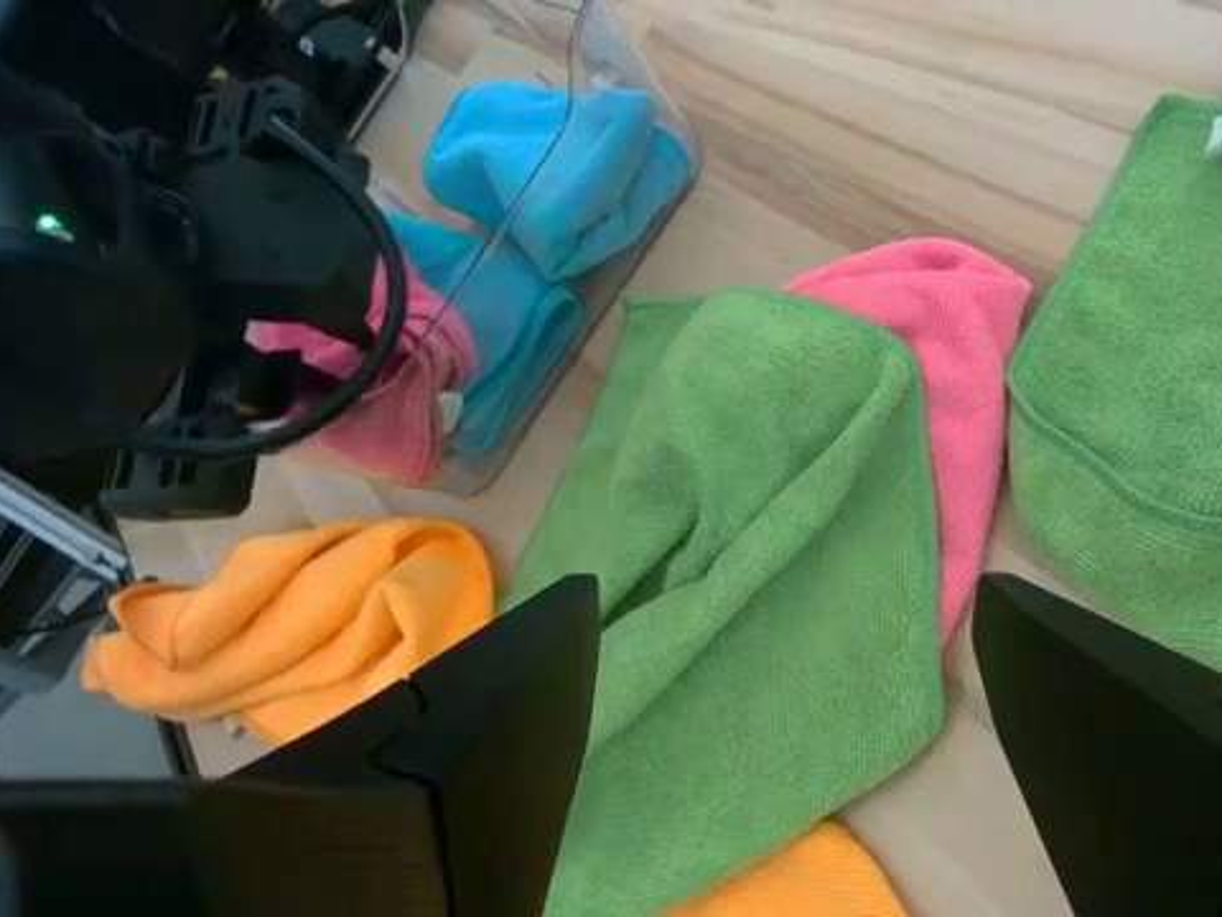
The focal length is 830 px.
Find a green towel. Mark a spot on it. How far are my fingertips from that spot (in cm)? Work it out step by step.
Where the fingertips would meet: pixel (799, 604), depth ≈ 10.9 cm
Green towel: pixel (742, 510), depth ≈ 31.1 cm
Ahead = object depth - fingertip depth = 31.1 - 10.9 = 20.2 cm
Right of the fingertips ≈ -0.2 cm
Down from the fingertips ≈ -0.1 cm
Straight-line distance = √(ahead² + right² + down²) = √(20.2² + (-0.2)² + (-0.1)²) = 20.2 cm
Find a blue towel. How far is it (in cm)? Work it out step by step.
Location: (617, 169)
Edges: (507, 234), (608, 90)
Size in pixels = √((608 - 507)² + (234 - 90)²) = 176 px
True size ≈ 8.0 cm
Distance = focal length × true size / size in pixels = 830 × 8.0 / 176 = 37.7 cm
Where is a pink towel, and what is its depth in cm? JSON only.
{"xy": [927, 289], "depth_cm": 29.7}
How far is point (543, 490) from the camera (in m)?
0.409
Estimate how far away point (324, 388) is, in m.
0.328
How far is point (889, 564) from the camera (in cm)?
28.9
